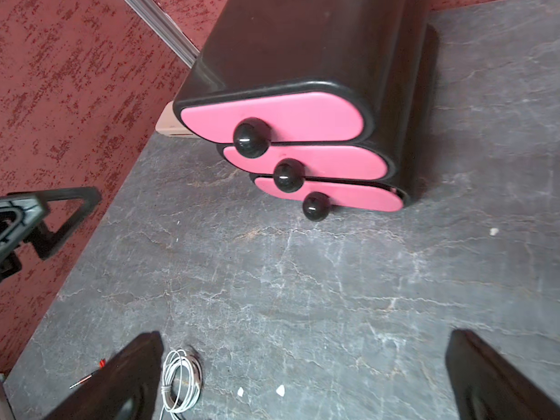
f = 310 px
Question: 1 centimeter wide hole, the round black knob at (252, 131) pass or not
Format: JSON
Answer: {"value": false}

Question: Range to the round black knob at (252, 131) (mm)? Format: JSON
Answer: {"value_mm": 235}

